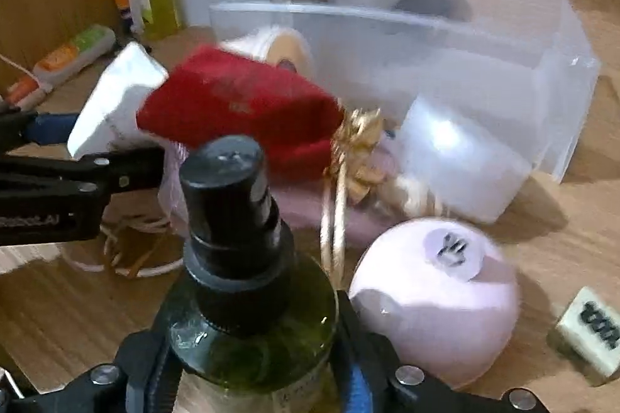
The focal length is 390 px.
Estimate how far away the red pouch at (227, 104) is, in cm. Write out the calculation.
True size ≈ 6.7 cm
Endpoints: (165, 82), (331, 142)
Size in pixels = √((331 - 165)² + (142 - 82)²) = 177 px
Distance = focal length × true size / size in pixels = 390 × 6.7 / 177 = 14.8 cm
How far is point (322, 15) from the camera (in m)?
0.207
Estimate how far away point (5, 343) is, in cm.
16.1
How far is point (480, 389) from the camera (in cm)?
11.5
